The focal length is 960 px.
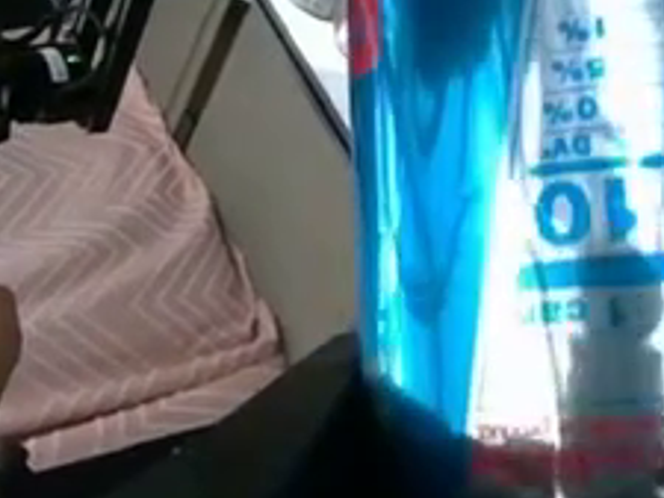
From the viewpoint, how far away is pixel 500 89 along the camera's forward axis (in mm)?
81

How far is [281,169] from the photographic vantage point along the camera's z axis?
269.8 centimetres

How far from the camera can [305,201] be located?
8.639 feet

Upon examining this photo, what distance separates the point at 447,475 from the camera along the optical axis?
82 mm

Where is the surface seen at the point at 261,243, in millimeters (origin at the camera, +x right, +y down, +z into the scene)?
(-188, -20, 2888)

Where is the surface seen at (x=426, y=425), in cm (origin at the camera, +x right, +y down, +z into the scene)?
(0.9, 1.5, 8.4)

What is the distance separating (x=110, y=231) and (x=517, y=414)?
283.1cm

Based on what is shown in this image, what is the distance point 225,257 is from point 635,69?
2914 mm

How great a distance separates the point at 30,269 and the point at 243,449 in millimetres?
2720

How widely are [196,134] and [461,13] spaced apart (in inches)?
119.58

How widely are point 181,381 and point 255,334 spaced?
0.27m

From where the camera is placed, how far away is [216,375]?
2.79 m

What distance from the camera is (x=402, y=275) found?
0.09 metres

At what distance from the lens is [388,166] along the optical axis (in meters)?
0.09

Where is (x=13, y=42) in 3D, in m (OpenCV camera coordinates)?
(-0.279, -0.188, 0.928)

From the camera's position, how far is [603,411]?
0.07 m

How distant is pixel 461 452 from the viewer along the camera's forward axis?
81 millimetres
